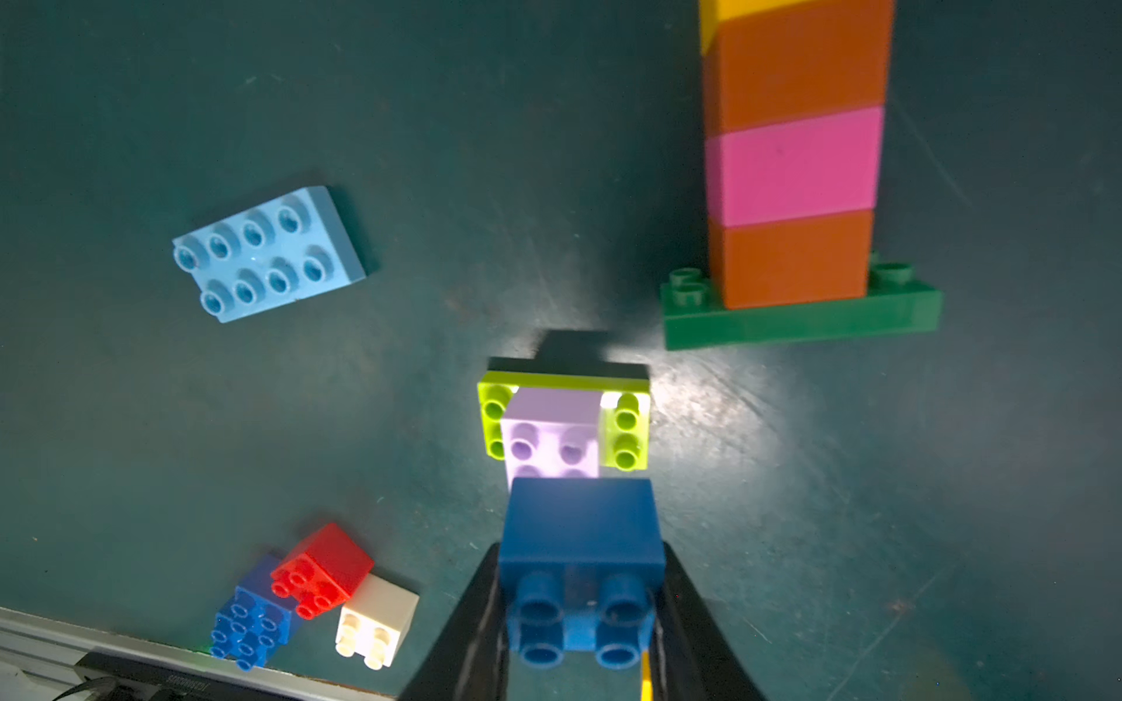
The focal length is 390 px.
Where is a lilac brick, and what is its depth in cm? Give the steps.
Pixel: (551, 419)
Opposite edges: (502, 435), (597, 440)
Size in pixels = √((597 − 502)² + (440 − 435)²) = 95 px
Real size ≈ 3.0 cm
Distance = focal length × real size ÷ size in pixels = 390 × 3.0 ÷ 95 = 12.3 cm
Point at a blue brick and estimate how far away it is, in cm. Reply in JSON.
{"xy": [270, 256], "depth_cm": 14.3}
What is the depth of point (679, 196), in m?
0.122
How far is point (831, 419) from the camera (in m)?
0.140
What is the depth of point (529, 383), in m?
0.145
